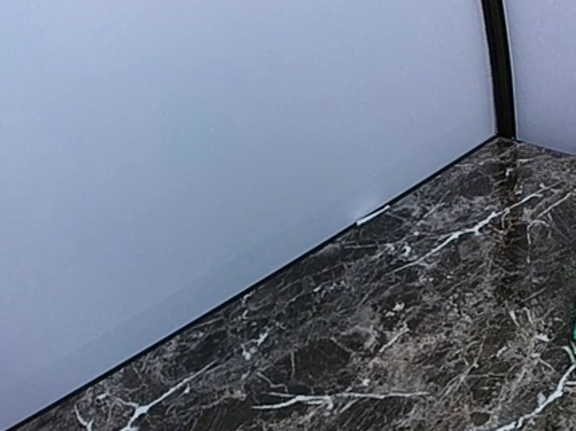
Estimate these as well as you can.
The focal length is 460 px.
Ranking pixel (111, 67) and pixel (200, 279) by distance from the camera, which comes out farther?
pixel (200, 279)
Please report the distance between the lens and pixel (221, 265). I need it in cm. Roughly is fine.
60
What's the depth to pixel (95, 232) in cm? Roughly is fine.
50
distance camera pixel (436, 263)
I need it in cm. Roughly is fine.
54
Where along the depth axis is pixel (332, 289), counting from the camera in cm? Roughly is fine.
56
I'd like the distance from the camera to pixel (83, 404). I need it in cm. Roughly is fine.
48
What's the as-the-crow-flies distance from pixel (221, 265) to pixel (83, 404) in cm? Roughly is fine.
25
